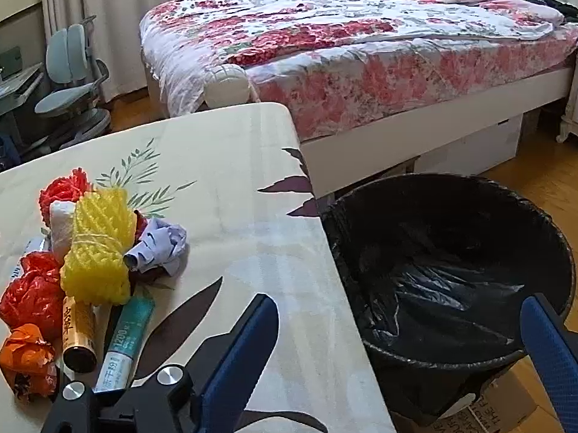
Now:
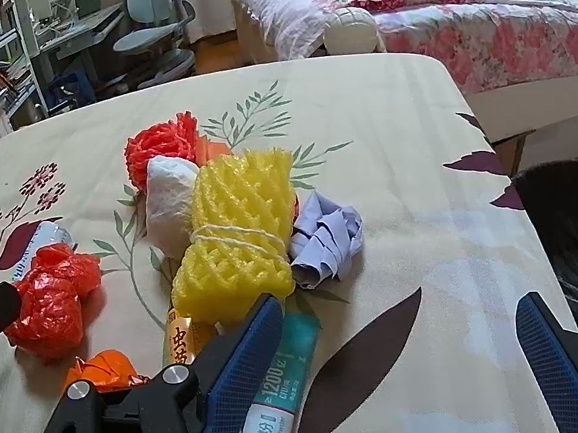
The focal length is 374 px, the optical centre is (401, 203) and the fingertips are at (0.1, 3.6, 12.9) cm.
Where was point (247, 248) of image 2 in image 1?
[97, 246]
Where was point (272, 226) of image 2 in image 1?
[112, 233]
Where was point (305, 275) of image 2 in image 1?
[132, 263]
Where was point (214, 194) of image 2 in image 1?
[82, 216]
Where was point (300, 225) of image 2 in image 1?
[142, 238]
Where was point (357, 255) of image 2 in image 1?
[181, 257]
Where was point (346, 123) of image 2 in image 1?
[195, 167]
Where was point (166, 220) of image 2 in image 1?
[64, 243]
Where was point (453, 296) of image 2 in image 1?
[243, 281]
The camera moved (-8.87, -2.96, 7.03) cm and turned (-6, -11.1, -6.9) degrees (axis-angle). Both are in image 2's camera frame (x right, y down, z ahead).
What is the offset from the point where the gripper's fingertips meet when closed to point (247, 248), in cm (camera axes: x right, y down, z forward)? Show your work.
Same point in image 1: (97, 246)
Lens distortion: significant, but it mostly cancels in the depth
With the camera's turn undone = (97, 246) rotated by (6, 11.1, 6.9) degrees = (202, 176)
Disparity in y = 176 - 248 = -72 px
Pixels from centre = 176 - 203 = -27 px
Depth = (focal length * move down - pixels from centre * move ahead) / disparity = (374 * (-2.96) - (-27) * 7.03) / (-72) = (-1107.04 - (-189.81)) / (-72) = -917.23 / (-72) = 12.7 cm
Right of the camera: about -5.6 cm
Down from the camera: about 1.7 cm
From the fingertips = (right, down, depth) - fingertips = (-5.6, 1.7, 12.7) - (0.1, 3.6, 12.9) = (-5.7, -1.9, -0.2) cm
Is that point where the fingertips would close? no
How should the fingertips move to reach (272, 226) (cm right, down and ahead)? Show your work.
Same point in image 1: (112, 233)
Lens distortion: significant, but it mostly cancels in the depth
With the camera's turn undone = (112, 233) rotated by (6, 11.1, 6.9) degrees = (214, 166)
Disparity in y = 166 - 226 = -60 px
Pixels from centre = 166 - 203 = -37 px
Depth = (focal length * move down - pixels from centre * move ahead) / disparity = (374 * (-2.96) - (-37) * 7.03) / (-60) = (-1107.04 - (-260.11)) / (-60) = -846.93 / (-60) = 14.1 cm
Right of the camera: about -5.1 cm
Down from the camera: about 0.9 cm
From the fingertips = (right, down, depth) - fingertips = (-5.1, 0.9, 14.1) - (0.1, 3.6, 12.9) = (-5.2, -2.7, 1.2) cm
Is that point where the fingertips would close? no
